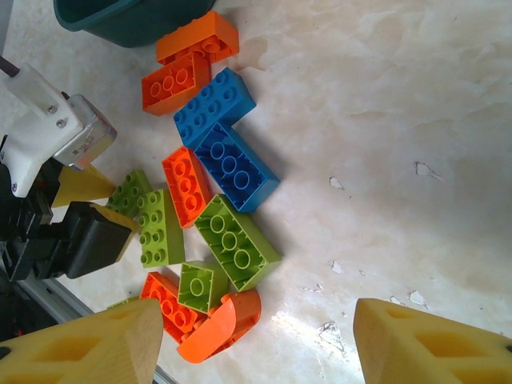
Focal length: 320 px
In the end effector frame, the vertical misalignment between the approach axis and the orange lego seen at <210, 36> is 7.8cm up.
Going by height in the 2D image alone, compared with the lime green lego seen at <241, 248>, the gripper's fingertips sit lower.
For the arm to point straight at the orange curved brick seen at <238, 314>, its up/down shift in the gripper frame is 8.5cm down.
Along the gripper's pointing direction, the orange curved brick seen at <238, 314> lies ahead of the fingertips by 8.1cm.
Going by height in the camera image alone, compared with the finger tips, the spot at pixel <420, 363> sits lower.
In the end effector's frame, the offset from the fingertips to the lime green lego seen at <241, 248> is 1.0cm left, 5.5cm down and 11.1cm forward.
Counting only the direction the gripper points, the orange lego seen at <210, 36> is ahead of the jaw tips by 19.3cm.
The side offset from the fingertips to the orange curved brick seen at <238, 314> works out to 1.2cm left.
